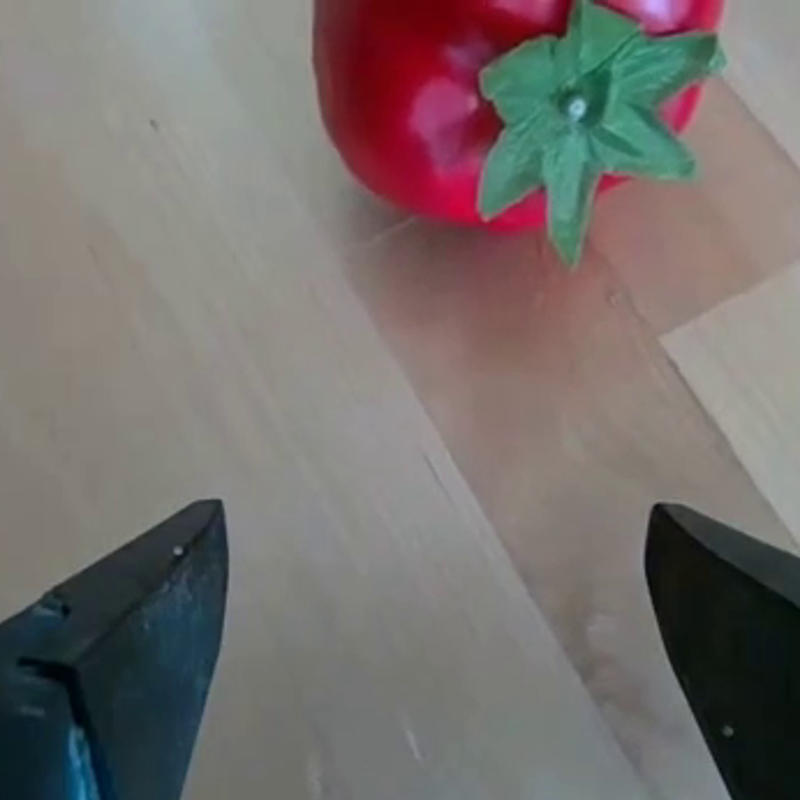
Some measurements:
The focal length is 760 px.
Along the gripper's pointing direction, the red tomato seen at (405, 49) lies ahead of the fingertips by 38 mm.
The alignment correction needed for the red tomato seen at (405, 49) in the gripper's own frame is 6 mm to the left and 68 mm up.
